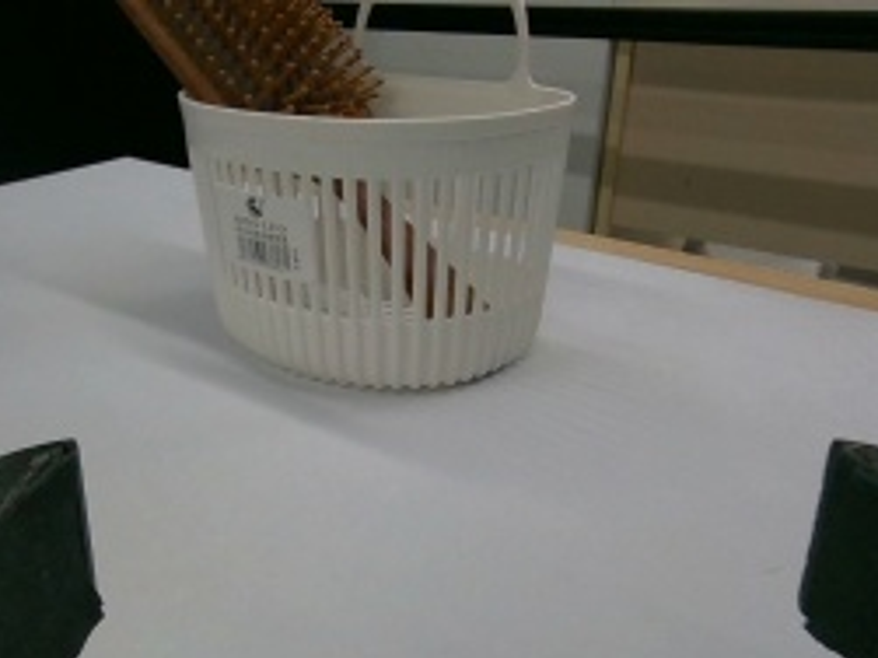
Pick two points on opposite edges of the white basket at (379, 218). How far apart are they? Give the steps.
True size: about 14.0 cm
Opposite edges: (215, 269), (561, 170)
Apparent size = sqrt((561 - 215)^2 + (269 - 170)^2) = 360 px
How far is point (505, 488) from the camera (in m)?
0.244
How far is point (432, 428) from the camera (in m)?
0.276
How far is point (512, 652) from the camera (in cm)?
18.5
